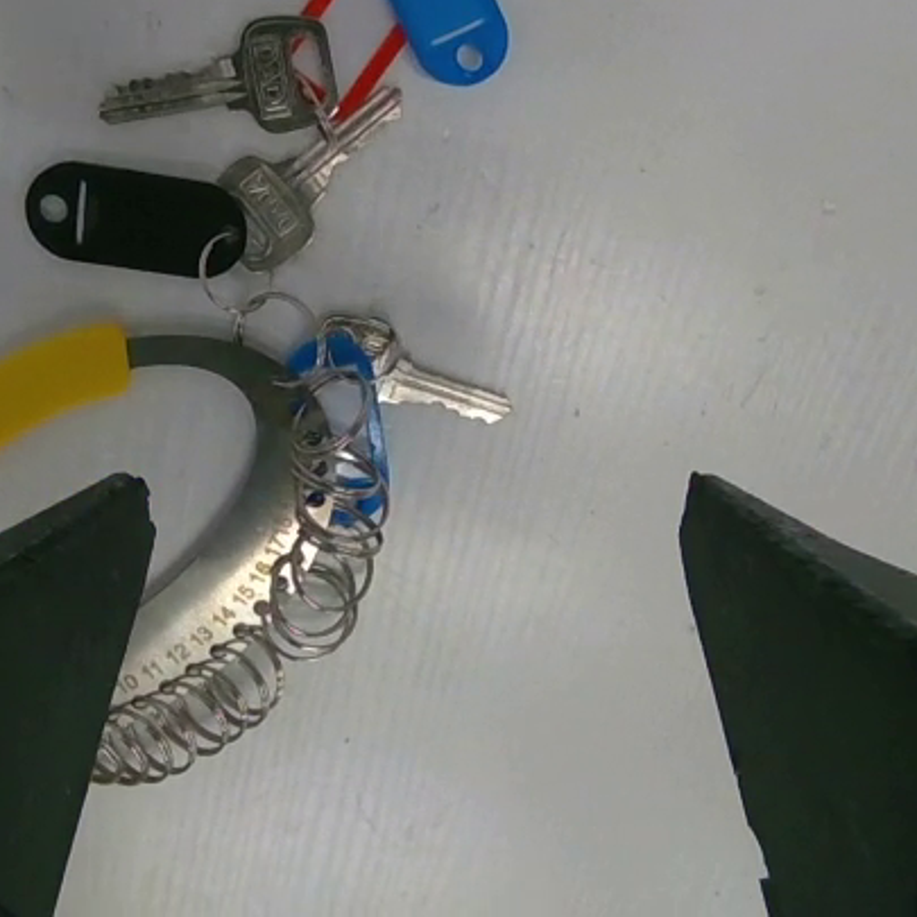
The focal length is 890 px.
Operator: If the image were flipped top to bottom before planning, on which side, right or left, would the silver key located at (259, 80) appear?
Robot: left
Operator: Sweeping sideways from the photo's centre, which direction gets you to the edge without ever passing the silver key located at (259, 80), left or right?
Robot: right
